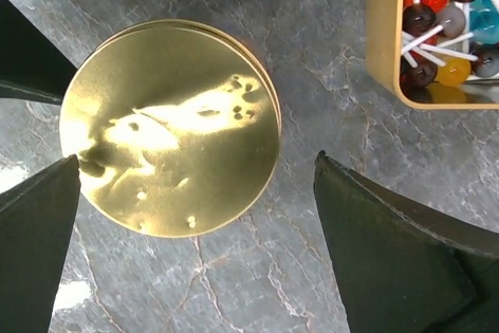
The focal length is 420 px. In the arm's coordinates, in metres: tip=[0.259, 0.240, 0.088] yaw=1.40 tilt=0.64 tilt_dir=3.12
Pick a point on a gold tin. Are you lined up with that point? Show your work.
Gold tin: pixel (172, 119)
Spot straight below the gripper: (197, 167)
Offset right in the image ≈ -0.008 m
Offset up in the image ≈ 0.018 m
Image right, in the arm's axes = (cos(yaw), sin(yaw)) = (cos(1.40), sin(1.40)) = (0.170, 0.985)
Image up, in the arm's axes = (-sin(yaw), cos(yaw)) = (-0.985, 0.170)
Move = offset right × image right + offset up × image up = -0.008 × (0.170, 0.985) + 0.018 × (-0.985, 0.170) = (-0.019, -0.005) m
Goal = tip + move = (0.259, 0.240) + (-0.019, -0.005) = (0.240, 0.235) m
Distance to move = √((-0.019)² + (-0.005)²) = 0.01965 m
Lined up (within 0.02 m)? 0.01965 < 0.02, so yes
